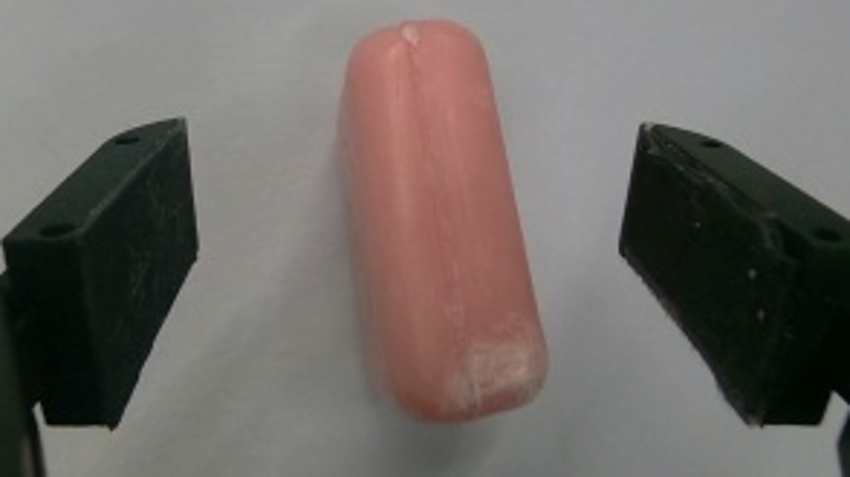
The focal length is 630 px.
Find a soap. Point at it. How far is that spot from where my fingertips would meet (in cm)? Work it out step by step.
Where the fingertips would meet: pixel (427, 212), depth ≈ 11.2 cm
Soap: pixel (458, 354), depth ≈ 10.9 cm
Ahead = object depth - fingertip depth = 10.9 - 11.2 = -0.3 cm
Right of the fingertips ≈ 0.5 cm
Down from the fingertips ≈ 2.5 cm
Distance = √(ahead² + right² + down²) = √((-0.3)² + 0.5² + 2.5²) = 2.6 cm
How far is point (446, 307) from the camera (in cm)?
11.2
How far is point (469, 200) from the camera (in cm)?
11.8
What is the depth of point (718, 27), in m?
0.198
